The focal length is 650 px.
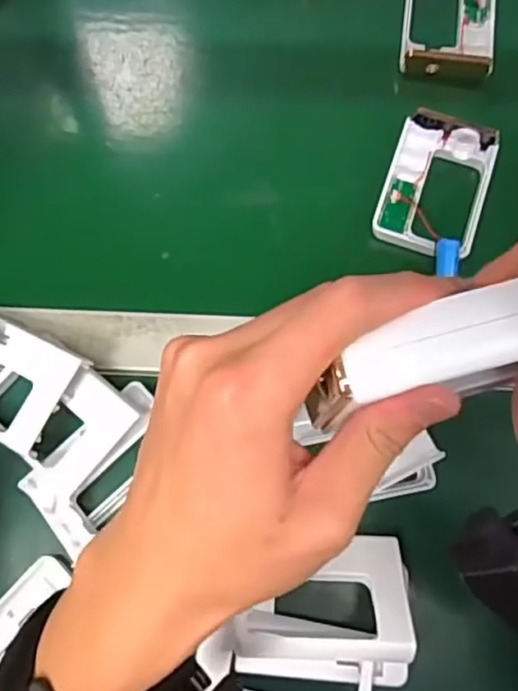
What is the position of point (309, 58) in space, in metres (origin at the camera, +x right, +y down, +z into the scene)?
(0.041, -0.231, 0.513)

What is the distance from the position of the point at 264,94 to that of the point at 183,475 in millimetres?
391

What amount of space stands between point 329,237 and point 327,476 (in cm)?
29.0

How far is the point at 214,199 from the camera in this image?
0.469 metres

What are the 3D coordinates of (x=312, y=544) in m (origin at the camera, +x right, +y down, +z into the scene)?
(0.015, 0.057, 0.193)

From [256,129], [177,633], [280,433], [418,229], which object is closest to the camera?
[280,433]

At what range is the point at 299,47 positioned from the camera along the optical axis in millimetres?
513

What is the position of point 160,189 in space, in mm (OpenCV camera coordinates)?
(-71, -113, 464)

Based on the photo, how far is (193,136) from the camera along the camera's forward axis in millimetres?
481

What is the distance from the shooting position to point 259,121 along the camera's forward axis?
0.496m

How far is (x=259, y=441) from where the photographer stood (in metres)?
0.180

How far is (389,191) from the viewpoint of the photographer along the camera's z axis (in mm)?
452

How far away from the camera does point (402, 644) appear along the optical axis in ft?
1.131

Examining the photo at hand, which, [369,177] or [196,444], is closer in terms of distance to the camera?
[196,444]

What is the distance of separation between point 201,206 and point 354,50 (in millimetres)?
188

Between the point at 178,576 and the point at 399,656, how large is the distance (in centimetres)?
19.6

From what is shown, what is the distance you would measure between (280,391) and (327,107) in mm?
385

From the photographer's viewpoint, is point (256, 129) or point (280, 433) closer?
point (280, 433)

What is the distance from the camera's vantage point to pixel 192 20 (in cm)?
51.2

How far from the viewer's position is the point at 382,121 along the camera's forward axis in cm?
49.8

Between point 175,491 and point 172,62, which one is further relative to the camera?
point 172,62

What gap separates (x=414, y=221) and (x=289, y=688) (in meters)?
0.296

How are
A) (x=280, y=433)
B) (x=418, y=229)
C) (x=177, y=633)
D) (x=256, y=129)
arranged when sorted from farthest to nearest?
(x=256, y=129) → (x=418, y=229) → (x=177, y=633) → (x=280, y=433)
